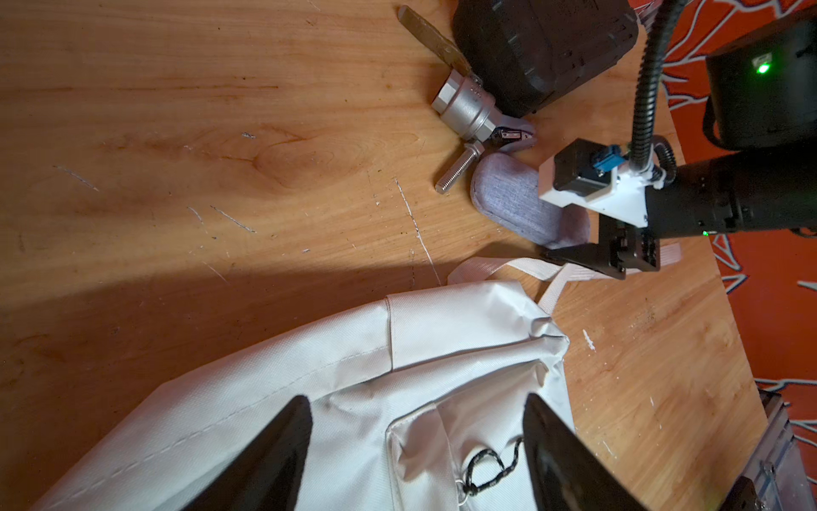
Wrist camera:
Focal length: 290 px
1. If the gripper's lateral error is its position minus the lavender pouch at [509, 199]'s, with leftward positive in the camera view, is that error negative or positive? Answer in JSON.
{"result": "positive"}
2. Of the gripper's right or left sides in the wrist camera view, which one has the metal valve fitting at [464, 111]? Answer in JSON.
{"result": "right"}
